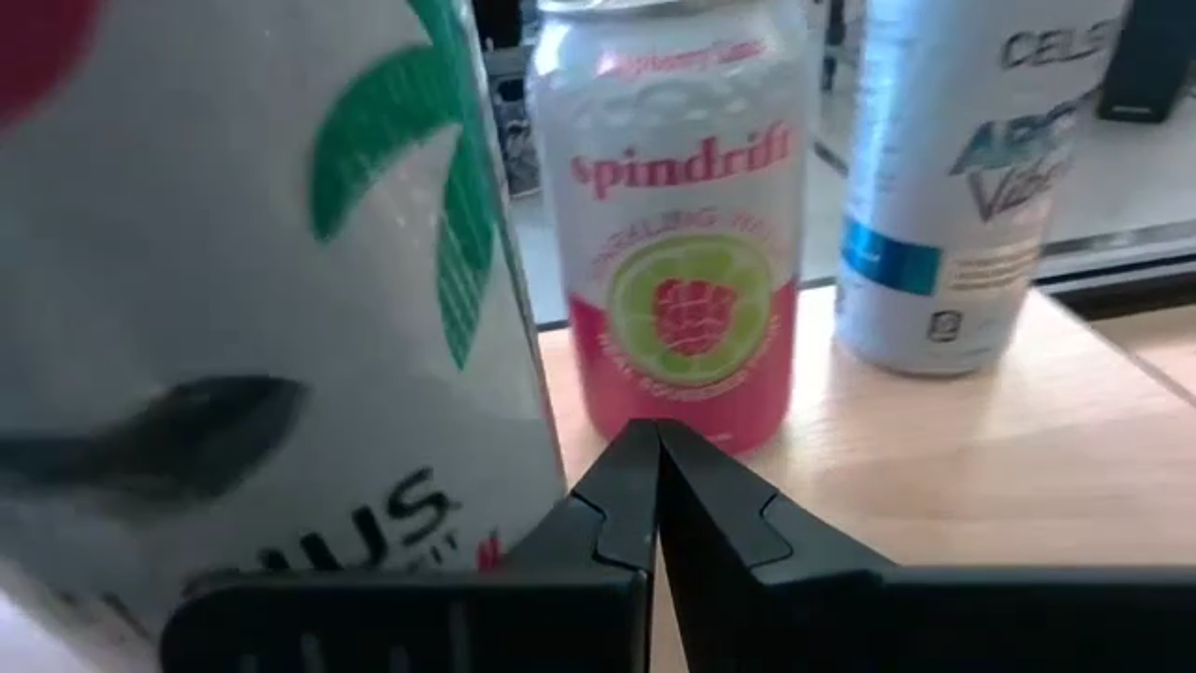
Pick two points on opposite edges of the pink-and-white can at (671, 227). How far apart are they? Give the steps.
Real size ≈ 5.6 cm
Opposite edges: (555, 227), (800, 227)
Size in pixels = 800 - 555 = 245 px
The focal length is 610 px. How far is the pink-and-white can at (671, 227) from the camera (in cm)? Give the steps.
Distance = focal length * real size / size in pixels = 610 * 5.6 / 245 = 13.9 cm
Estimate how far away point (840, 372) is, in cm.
20.4
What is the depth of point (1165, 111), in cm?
266.9
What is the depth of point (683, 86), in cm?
11.2
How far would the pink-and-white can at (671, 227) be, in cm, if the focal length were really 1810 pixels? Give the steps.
Distance = focal length * real size / size in pixels = 1810 * 5.6 / 245 = 41.4 cm
